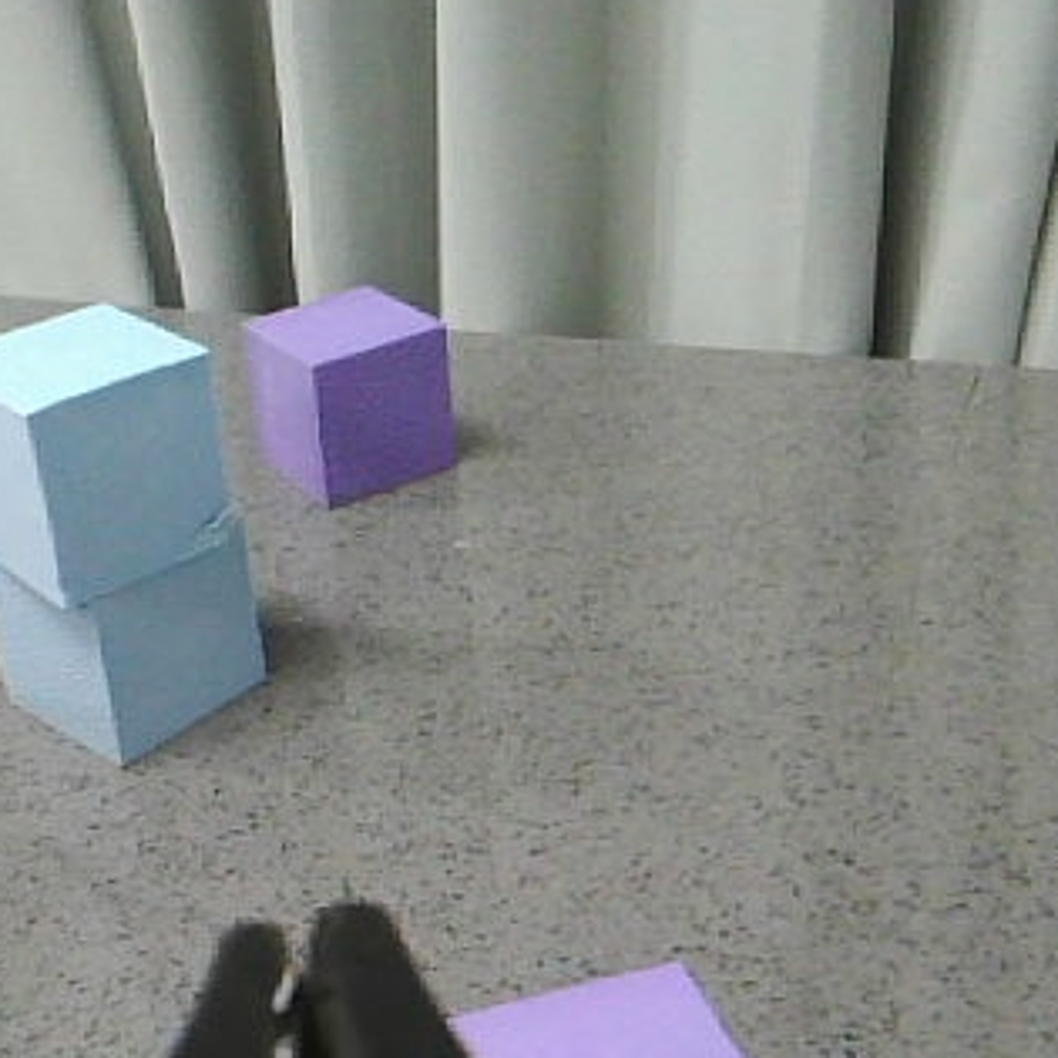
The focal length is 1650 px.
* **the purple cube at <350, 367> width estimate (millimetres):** 79
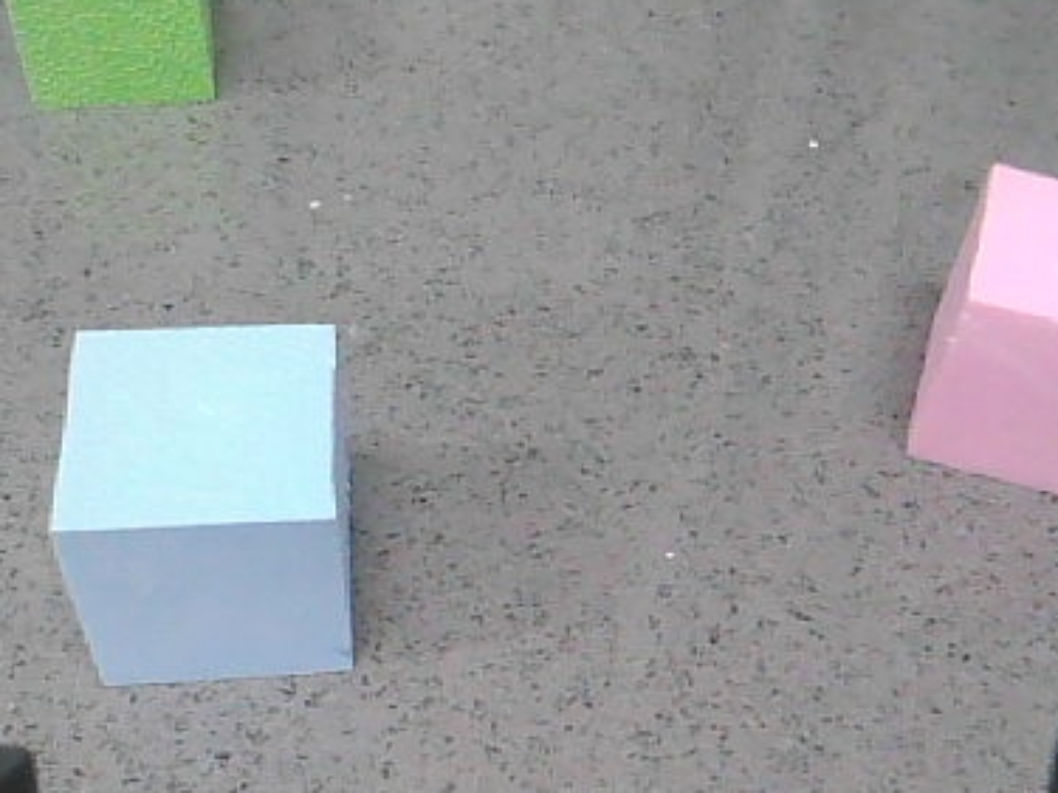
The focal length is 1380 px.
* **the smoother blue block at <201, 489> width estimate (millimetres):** 60
